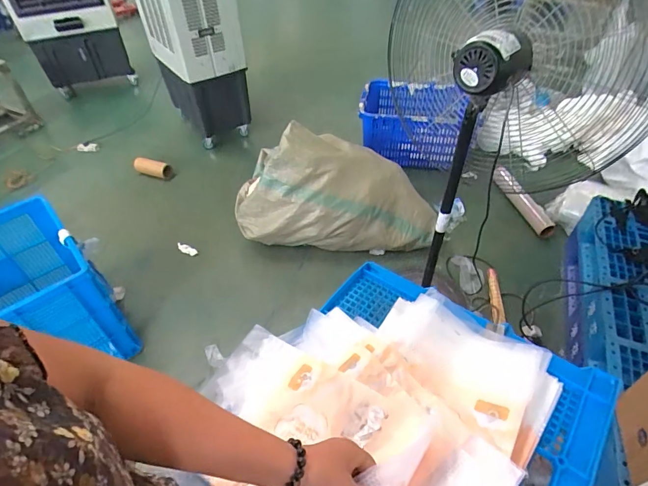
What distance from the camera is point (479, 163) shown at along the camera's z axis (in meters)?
2.332

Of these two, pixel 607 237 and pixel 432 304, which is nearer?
pixel 432 304

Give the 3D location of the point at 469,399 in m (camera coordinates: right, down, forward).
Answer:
(0.224, 0.241, 0.603)

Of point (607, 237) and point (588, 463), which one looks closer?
point (588, 463)

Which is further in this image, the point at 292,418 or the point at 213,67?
the point at 213,67

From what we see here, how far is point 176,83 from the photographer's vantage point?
7.848 feet

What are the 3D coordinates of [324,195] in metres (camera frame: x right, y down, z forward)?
(0.001, -0.206, 1.683)

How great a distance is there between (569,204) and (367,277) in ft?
5.177

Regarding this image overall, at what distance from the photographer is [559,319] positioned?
1503 mm

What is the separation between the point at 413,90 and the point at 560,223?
1122mm

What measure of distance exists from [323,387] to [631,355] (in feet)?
3.578

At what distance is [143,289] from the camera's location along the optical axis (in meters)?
1.808

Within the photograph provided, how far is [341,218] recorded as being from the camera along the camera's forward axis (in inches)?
66.92

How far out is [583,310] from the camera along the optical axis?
1.385 meters

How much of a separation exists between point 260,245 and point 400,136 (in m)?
1.033

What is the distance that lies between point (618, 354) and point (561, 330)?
325 mm

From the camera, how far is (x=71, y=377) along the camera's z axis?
33.3 centimetres

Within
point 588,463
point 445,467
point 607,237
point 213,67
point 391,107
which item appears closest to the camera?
point 445,467

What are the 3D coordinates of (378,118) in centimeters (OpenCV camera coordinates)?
(30.1, -68.7, 214.9)

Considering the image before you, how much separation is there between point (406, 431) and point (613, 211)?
1538 millimetres

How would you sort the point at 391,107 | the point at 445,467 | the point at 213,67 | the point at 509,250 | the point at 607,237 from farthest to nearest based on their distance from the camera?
the point at 391,107
the point at 213,67
the point at 509,250
the point at 607,237
the point at 445,467

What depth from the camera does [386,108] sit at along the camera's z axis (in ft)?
8.407

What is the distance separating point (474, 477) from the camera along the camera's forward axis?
1.661 feet
